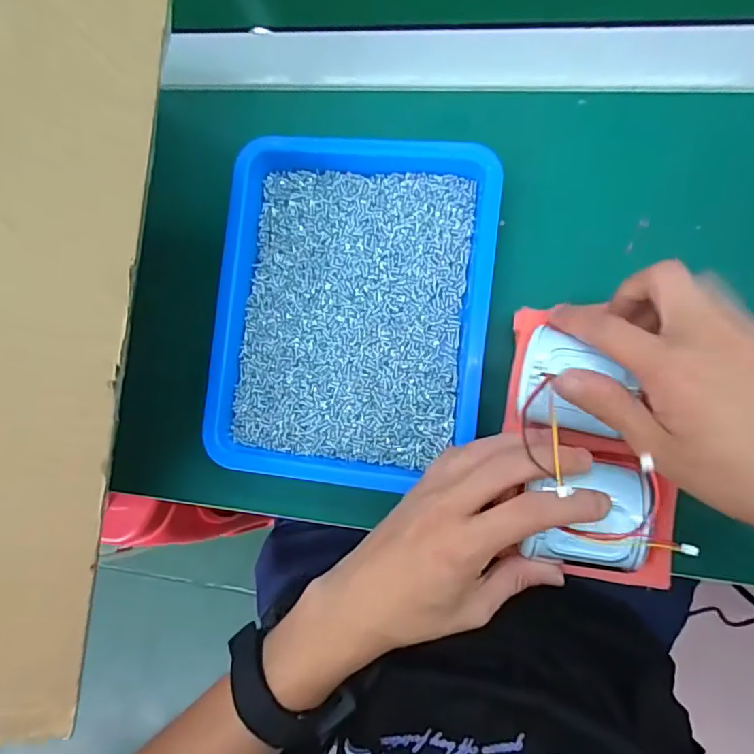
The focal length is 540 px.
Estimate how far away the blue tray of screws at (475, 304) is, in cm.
34.7
